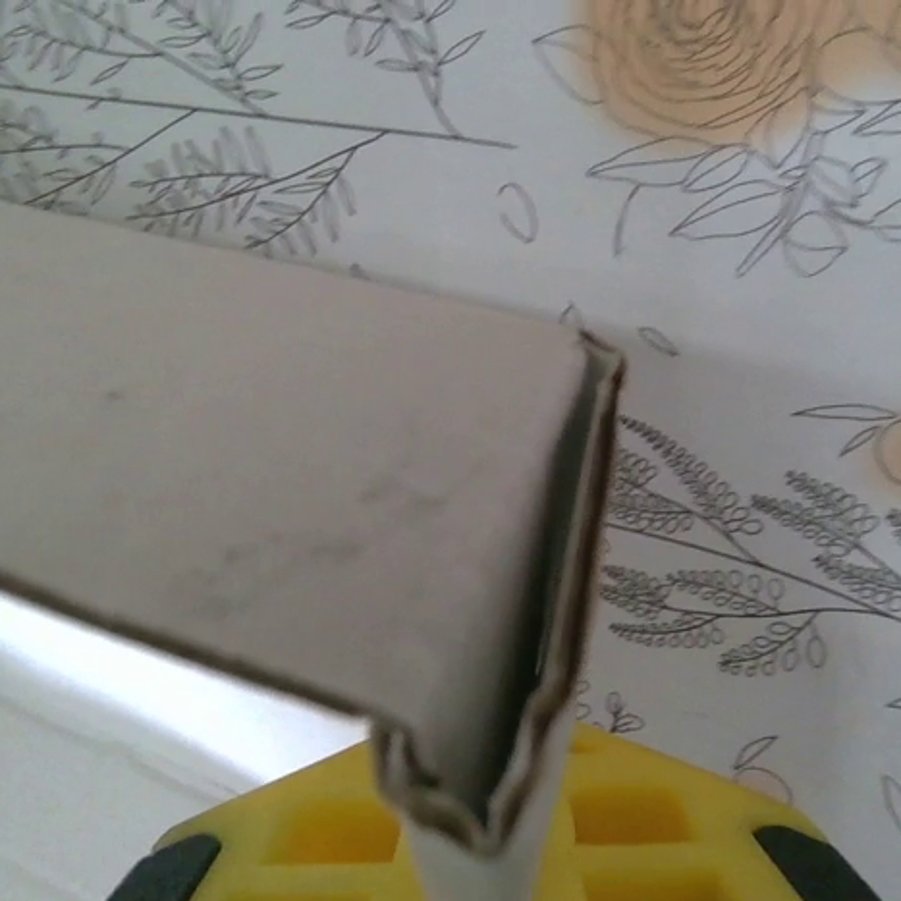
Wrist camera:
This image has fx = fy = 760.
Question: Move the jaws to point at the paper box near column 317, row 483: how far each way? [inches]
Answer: 1 inch to the left / 1 inch up

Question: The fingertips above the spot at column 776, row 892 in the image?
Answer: yes

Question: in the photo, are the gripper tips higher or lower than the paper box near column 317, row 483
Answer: lower

